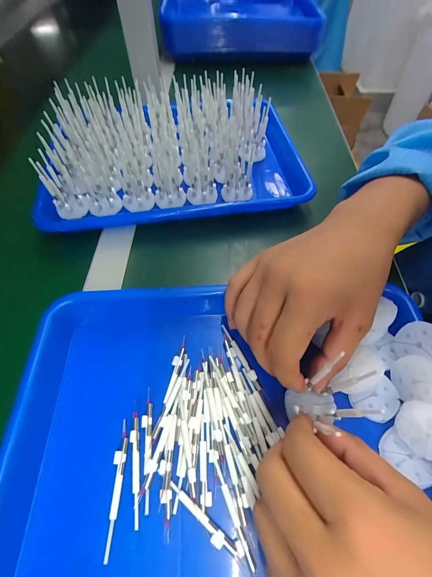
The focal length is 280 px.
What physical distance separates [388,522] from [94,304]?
24.2cm

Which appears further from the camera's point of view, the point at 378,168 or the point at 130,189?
the point at 130,189

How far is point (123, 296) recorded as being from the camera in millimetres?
254

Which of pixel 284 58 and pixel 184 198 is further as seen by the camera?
pixel 284 58

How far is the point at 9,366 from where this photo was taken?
0.719 metres

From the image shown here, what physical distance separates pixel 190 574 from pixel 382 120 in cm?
243.1

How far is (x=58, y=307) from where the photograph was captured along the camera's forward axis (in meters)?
0.243

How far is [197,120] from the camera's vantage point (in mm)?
389

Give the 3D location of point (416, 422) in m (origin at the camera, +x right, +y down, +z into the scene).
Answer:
(0.139, 0.092, 0.192)

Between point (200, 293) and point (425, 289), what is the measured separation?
259 mm

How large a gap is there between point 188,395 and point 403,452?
0.164m

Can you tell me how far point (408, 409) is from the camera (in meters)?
0.197

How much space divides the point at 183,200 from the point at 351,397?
27.4 cm

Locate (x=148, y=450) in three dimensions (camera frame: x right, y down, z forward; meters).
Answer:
(-0.049, 0.118, 0.203)

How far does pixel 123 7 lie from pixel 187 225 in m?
0.300

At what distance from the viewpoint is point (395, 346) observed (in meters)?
0.241

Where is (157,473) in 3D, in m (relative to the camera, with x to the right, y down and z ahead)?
(-0.042, 0.131, 0.196)

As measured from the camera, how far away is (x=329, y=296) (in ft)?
0.592

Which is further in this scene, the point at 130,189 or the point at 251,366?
the point at 130,189

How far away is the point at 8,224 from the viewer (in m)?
0.651

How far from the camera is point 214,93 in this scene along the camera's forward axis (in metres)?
0.384

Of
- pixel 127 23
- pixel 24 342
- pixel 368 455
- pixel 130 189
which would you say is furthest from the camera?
pixel 24 342

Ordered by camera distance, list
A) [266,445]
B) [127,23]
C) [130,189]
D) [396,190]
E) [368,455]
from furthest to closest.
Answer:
[127,23] → [130,189] → [396,190] → [266,445] → [368,455]
